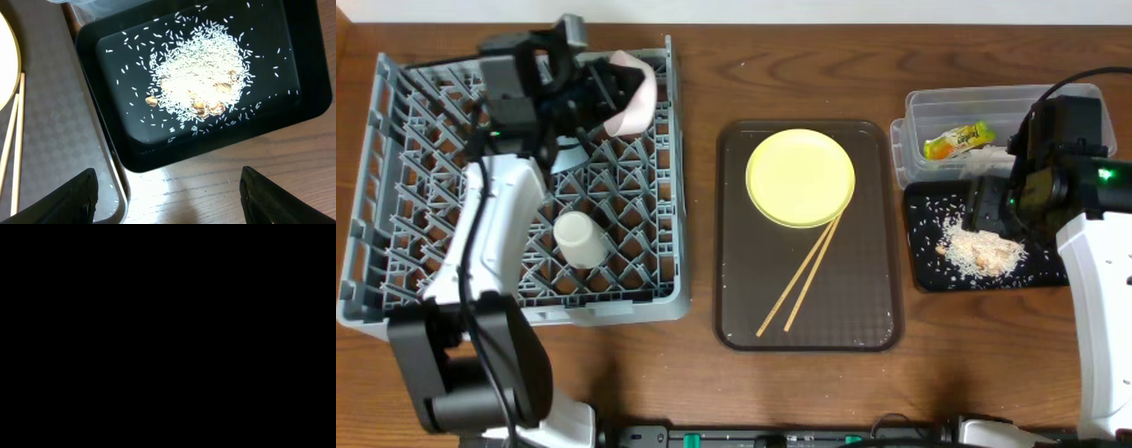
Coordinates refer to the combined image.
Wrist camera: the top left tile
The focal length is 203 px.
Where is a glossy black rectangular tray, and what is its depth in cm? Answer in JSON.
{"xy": [304, 106], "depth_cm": 27.7}
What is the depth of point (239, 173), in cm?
30.4
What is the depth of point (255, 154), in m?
0.30
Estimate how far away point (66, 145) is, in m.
0.29
